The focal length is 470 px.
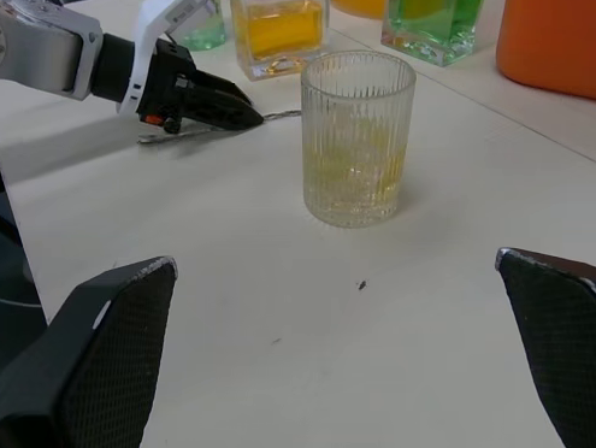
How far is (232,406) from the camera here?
0.731 feet

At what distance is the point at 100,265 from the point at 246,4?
0.292m

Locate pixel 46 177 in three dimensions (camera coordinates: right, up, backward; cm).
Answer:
(-19.4, 3.6, -36.2)

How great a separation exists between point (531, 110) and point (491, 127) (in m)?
0.051

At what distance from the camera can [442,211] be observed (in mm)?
330

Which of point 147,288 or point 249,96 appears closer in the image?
point 147,288

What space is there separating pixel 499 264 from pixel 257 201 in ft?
0.812

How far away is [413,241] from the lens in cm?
30.9

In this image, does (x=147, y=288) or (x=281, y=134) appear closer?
(x=147, y=288)

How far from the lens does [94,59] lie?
1.127ft

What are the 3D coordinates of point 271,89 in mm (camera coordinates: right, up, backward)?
(-27, 132, -471)

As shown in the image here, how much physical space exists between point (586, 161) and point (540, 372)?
1.121 feet

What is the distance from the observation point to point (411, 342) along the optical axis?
249mm

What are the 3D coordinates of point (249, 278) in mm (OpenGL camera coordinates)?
(-29, -33, -285)

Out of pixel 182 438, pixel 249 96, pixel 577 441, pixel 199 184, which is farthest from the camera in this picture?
pixel 249 96

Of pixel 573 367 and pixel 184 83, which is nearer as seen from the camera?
pixel 573 367

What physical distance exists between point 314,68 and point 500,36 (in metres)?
0.261

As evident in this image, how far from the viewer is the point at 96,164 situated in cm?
37.6

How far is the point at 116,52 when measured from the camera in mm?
351

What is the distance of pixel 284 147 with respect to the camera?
39.1cm

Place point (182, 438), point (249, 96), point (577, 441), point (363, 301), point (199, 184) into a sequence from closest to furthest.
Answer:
point (577, 441)
point (182, 438)
point (363, 301)
point (199, 184)
point (249, 96)

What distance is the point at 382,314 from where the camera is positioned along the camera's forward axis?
0.864 ft

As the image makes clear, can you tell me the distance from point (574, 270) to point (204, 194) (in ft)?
0.954
